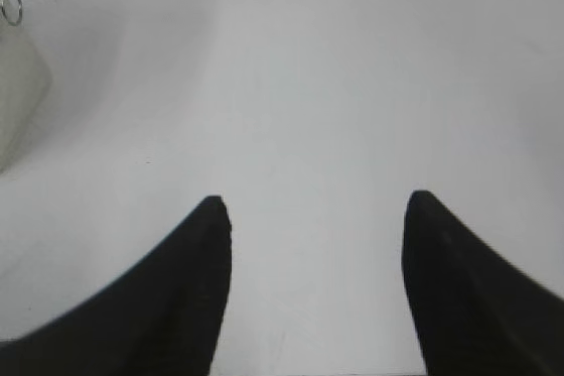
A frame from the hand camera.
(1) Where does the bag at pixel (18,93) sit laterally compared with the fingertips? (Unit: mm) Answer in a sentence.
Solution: Laterally, the bag at pixel (18,93) lies away from the gripper tips by 217mm left.
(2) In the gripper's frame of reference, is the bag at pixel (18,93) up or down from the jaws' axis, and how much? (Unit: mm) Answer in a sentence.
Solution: For the arm to point straight at the bag at pixel (18,93), its up/down shift in the gripper's frame is 53mm down.
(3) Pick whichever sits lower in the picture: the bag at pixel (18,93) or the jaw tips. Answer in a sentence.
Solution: The jaw tips are lower in the picture.
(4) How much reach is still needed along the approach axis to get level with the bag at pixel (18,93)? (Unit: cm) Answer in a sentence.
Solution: The along-axis distance from the fingertips to the bag at pixel (18,93) works out to 25cm.
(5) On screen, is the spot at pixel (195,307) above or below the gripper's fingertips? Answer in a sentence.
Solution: The spot at pixel (195,307) appears below the gripper's fingertips in the photo.
